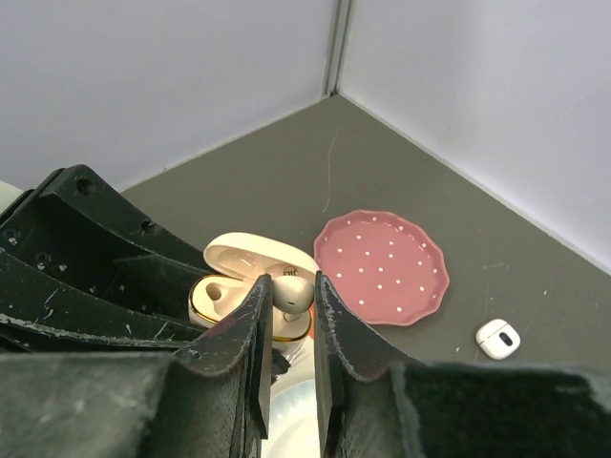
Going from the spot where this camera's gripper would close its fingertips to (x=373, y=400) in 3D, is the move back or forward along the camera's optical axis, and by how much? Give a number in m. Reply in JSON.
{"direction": "back", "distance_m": 0.108}

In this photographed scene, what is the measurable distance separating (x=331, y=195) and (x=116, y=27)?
0.392 m

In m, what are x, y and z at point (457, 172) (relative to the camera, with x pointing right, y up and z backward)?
(0.295, 0.116, -0.721)

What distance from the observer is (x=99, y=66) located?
507 mm

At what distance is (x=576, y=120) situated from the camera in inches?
21.86

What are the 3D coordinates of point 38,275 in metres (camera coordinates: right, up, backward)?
(-0.099, -0.016, -0.137)

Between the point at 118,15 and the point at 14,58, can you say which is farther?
the point at 118,15

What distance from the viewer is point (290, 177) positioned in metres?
0.658

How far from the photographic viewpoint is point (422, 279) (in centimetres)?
54.1

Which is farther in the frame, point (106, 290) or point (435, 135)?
point (435, 135)

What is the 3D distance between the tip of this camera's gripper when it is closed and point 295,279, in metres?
0.003

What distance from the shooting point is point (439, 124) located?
73.0 centimetres

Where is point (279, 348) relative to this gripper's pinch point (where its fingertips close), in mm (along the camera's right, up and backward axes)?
(-8, -30, -13)

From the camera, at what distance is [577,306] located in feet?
1.798

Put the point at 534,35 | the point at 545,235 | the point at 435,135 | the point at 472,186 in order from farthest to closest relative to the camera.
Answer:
the point at 435,135 → the point at 472,186 → the point at 545,235 → the point at 534,35

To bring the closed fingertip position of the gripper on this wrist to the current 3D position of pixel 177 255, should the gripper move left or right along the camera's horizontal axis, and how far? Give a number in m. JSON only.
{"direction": "left", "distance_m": 0.055}

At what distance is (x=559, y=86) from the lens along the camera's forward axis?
55.0 cm

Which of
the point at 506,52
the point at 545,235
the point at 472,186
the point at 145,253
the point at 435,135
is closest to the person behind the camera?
the point at 145,253

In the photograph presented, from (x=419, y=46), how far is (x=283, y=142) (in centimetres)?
30.7

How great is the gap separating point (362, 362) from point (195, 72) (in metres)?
0.645

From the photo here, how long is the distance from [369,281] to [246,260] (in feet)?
1.272

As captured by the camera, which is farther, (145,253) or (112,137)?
(112,137)

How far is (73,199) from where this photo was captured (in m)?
0.157

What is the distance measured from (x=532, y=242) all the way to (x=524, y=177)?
0.119 m

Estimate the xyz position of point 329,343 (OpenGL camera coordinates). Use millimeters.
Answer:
(5, -25, -83)

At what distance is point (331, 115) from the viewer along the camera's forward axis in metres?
0.791

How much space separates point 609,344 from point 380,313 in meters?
0.326
